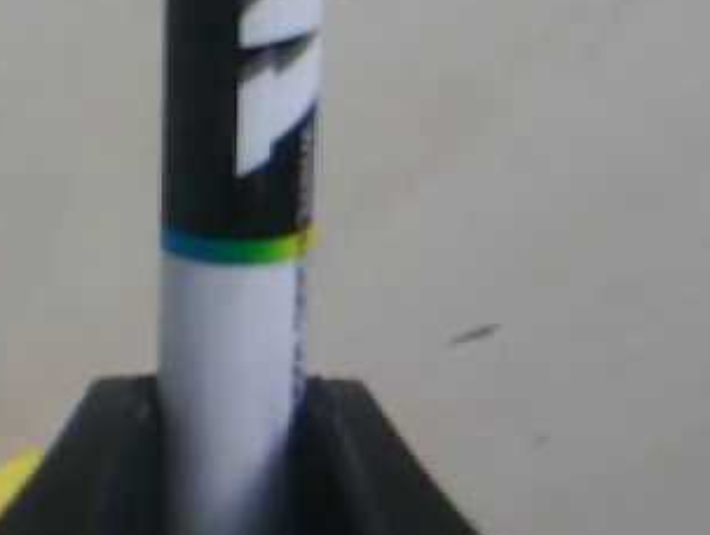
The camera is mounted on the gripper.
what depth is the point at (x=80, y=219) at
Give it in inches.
Estimated at 13.4 inches.
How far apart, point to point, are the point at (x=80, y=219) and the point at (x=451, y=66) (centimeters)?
Roughly 11.9 centimeters.
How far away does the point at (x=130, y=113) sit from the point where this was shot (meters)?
The depth is 0.334 meters.
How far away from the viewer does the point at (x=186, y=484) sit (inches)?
That's 4.3 inches.
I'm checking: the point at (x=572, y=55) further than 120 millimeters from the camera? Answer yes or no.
Yes.
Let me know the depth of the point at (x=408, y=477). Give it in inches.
Roughly 3.8 inches from the viewpoint.
